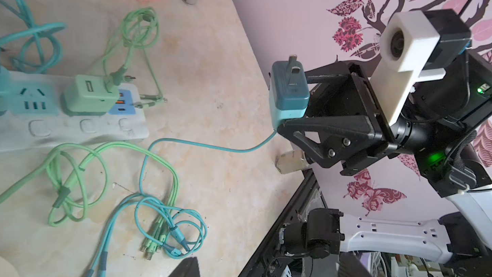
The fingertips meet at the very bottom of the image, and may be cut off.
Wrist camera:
The off-center distance of the free blue socket at pixel <31, 101> from the gripper centerline is 9.5 inches left.
Aligning the fingers with the free blue socket at pixel <31, 101>, as seen in the wrist camera, takes a vertical move of 0.7 inches up.
Looking down the gripper's axis, the fingertips are behind the free blue socket at pixel <31, 101> by 6.4 inches.
